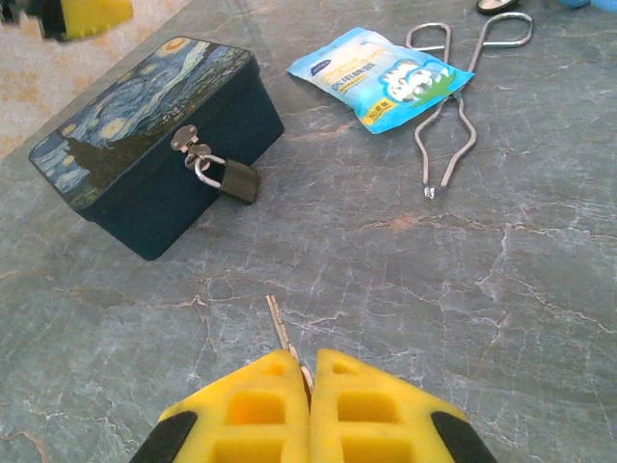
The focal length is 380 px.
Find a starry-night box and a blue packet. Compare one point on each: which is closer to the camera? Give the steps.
Starry-night box: at (146, 145), depth ≈ 25.9 cm
Blue packet: at (371, 78), depth ≈ 31.8 cm
Compare the depths: 25.9 < 31.8
Answer: starry-night box
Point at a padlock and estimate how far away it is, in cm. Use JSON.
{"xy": [233, 177], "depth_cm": 28.8}
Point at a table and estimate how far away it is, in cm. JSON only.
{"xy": [540, 290], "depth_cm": 19.6}
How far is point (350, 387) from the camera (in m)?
0.072
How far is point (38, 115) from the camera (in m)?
0.577
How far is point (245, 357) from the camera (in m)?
0.229
